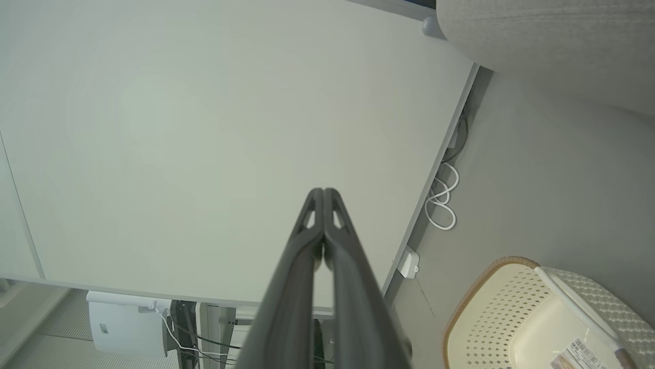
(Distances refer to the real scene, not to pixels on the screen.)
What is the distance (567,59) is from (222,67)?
60.3 cm

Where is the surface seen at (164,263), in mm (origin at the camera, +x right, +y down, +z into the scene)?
(-523, 260, 801)

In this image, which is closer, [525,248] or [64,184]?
[525,248]

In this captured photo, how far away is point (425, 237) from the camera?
0.86 m

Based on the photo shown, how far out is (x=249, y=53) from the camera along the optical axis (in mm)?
567

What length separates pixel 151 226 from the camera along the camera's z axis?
739mm

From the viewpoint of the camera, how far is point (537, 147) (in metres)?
0.51

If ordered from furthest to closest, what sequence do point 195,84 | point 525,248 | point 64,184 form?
1. point 64,184
2. point 195,84
3. point 525,248

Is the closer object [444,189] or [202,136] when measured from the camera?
[202,136]

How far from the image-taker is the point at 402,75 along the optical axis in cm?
62.0

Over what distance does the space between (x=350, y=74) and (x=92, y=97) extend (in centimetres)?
61.9

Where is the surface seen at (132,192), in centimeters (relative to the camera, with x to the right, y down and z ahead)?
(-53.7, 2.8, 68.7)

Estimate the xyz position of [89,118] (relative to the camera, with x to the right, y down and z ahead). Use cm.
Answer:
(-57.8, -15.9, 59.1)

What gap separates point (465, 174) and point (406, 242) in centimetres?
29.6

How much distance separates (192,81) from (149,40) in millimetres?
116

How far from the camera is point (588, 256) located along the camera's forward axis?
15.45 inches

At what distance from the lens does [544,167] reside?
0.49 meters

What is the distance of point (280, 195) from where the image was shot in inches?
28.87

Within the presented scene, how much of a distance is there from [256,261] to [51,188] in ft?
1.99

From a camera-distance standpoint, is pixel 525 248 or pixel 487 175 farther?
pixel 487 175

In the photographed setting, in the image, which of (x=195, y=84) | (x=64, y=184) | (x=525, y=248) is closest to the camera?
(x=525, y=248)

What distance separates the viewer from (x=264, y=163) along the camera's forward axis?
68.7 centimetres

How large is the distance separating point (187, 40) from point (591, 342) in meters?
0.93
